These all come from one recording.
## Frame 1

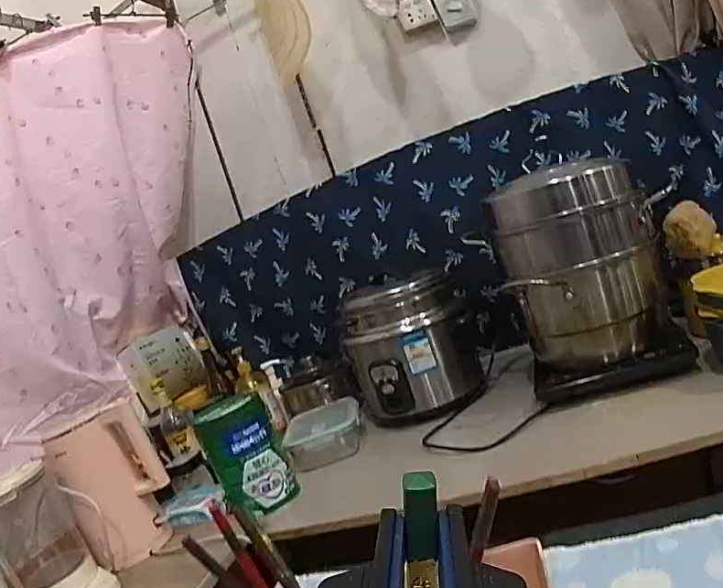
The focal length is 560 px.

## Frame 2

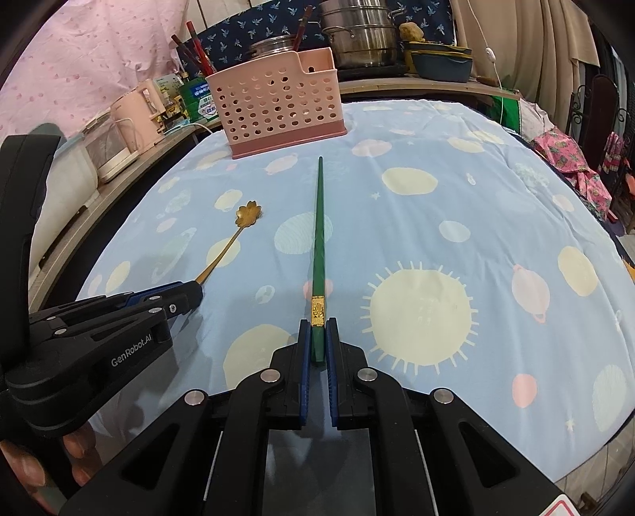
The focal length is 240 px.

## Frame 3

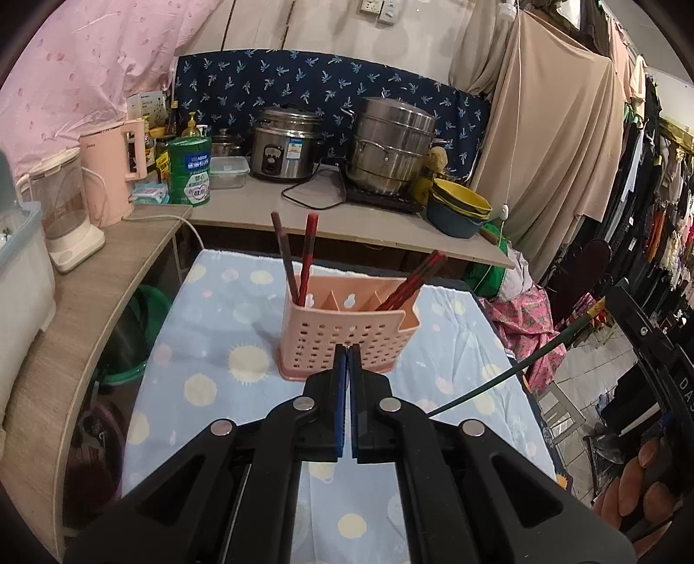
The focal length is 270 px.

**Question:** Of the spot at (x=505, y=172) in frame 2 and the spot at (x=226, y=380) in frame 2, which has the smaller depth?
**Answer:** spot at (x=226, y=380) in frame 2

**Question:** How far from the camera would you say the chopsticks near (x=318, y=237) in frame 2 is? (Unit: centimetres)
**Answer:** 17.3

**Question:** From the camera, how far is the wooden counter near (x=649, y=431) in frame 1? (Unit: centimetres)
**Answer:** 67.7

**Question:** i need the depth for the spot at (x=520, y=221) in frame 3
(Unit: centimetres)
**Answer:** 120.6

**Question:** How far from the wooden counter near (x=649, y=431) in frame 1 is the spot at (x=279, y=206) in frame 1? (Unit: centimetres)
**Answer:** 98.5

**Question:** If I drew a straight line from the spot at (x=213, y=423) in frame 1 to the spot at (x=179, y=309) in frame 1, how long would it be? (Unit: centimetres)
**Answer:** 68.3

